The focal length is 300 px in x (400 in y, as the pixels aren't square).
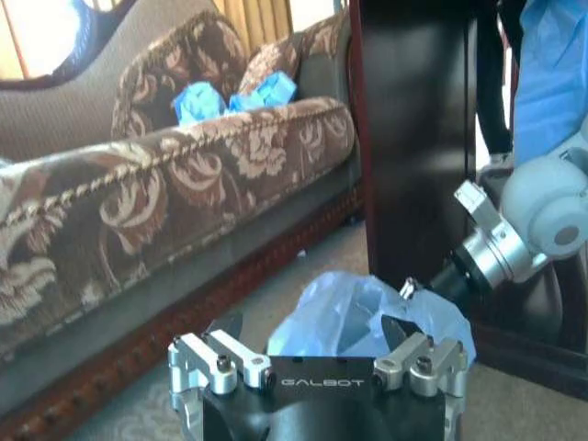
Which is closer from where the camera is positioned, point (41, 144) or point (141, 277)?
point (141, 277)

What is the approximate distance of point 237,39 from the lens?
1.65 metres

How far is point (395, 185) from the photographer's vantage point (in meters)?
0.81

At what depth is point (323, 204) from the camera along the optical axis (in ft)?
4.05

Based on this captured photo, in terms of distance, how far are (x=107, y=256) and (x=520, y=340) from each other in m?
0.82

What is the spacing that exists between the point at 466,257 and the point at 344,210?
3.067ft

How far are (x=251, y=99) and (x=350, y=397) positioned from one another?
115.7 cm

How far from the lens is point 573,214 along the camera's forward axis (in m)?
0.34

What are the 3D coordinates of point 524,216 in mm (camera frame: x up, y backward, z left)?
(6, -366, -277)

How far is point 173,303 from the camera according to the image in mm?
753

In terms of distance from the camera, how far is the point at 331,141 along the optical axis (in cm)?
110.1

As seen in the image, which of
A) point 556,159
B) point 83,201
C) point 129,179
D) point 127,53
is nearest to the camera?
point 556,159

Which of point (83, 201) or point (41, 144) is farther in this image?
point (41, 144)

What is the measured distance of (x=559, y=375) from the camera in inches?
22.35

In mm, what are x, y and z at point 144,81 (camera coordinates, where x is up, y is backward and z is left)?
(437, -1227, 633)

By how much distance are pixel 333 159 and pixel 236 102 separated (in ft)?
1.32

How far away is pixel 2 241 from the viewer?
0.46 metres

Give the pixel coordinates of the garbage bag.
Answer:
(363, 310)
